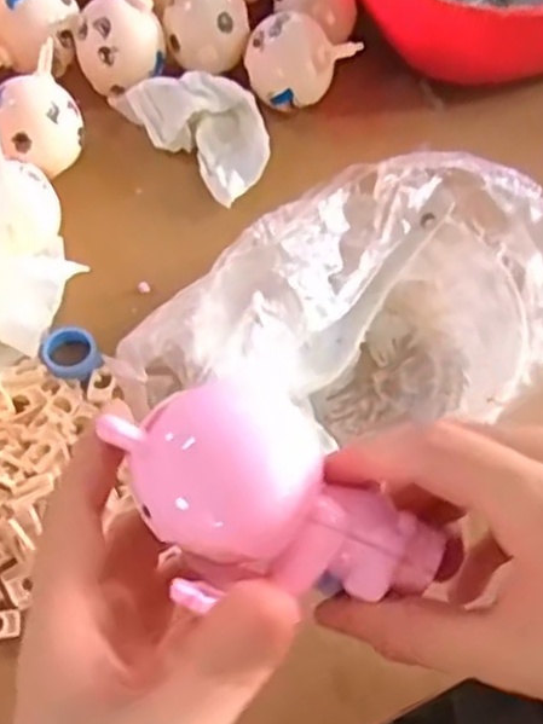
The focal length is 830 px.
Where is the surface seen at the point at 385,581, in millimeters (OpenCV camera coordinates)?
(33, 64, 233)

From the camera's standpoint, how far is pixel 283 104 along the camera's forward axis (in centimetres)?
51.2

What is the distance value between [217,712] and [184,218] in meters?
0.334

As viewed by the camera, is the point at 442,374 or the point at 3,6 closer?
the point at 442,374

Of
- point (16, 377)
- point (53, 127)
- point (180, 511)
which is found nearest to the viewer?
point (180, 511)

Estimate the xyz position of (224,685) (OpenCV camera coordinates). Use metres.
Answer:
(-0.011, 0.078, 0.190)

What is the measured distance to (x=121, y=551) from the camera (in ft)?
0.860

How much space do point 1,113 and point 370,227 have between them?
0.656 feet

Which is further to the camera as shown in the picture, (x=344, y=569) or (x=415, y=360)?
(x=415, y=360)

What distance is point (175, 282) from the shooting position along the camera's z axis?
454 mm

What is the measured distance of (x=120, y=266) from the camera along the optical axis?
1.536 ft

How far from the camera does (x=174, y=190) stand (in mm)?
491

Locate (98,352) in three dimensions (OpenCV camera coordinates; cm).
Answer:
(-8.5, -0.2, 42.2)

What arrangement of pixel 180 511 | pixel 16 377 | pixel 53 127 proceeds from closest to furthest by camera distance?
pixel 180 511
pixel 16 377
pixel 53 127

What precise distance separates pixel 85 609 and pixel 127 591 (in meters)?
0.036

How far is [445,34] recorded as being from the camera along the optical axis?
48.8 cm

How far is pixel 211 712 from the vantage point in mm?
190

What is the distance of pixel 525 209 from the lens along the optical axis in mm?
415

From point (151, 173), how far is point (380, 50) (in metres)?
0.164

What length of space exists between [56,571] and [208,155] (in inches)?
12.48

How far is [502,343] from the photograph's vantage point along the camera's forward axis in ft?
1.328

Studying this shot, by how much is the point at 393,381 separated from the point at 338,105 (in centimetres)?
20.0
